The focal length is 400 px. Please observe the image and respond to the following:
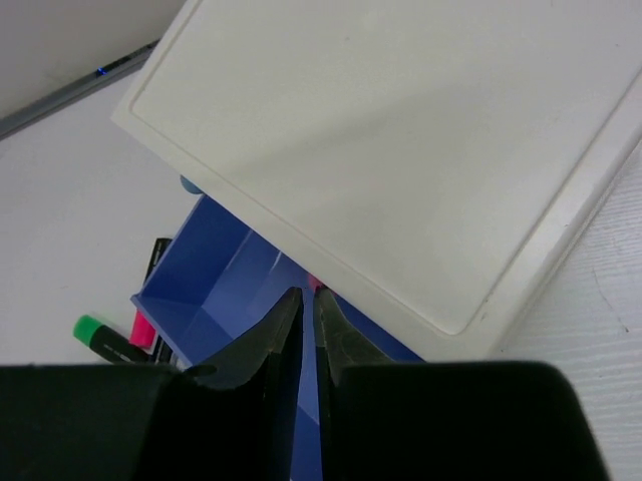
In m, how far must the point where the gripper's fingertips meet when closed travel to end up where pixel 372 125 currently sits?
0.069

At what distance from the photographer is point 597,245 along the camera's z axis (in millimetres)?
248

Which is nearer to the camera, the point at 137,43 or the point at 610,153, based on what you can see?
the point at 610,153

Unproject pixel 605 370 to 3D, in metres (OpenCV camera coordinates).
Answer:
(0.165, 0.074, 0.229)

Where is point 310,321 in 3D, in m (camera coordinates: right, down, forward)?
(-0.003, 0.021, 0.106)

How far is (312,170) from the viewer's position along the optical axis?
15.8 cm

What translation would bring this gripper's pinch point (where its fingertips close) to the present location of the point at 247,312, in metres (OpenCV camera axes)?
(-0.060, 0.040, 0.193)

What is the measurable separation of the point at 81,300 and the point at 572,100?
1.582 ft

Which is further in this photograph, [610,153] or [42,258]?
[42,258]

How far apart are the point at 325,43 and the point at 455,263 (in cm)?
11.3

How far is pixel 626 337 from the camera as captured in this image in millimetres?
229

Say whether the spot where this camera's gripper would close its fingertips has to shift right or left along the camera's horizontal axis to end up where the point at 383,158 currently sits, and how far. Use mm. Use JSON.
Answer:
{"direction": "right", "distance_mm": 28}

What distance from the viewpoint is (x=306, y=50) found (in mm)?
176

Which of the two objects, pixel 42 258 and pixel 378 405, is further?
pixel 42 258

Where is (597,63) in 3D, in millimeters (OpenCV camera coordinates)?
(86, -57, 123)

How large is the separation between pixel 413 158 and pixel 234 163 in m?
0.080

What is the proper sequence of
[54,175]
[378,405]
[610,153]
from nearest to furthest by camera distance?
[378,405] → [610,153] → [54,175]

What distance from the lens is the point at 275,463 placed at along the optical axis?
0.070m

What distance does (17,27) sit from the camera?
49.1 cm

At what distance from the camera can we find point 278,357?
0.082 m

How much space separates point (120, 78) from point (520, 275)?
586mm

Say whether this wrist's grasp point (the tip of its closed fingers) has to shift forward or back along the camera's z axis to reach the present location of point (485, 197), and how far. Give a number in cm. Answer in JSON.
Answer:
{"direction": "back", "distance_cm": 2.2}

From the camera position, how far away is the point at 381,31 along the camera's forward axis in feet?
0.531

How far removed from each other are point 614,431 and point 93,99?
25.86 inches

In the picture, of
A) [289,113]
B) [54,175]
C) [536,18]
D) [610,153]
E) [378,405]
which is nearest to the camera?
[378,405]

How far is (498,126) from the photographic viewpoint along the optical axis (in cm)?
13.1

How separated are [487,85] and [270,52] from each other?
10.1cm
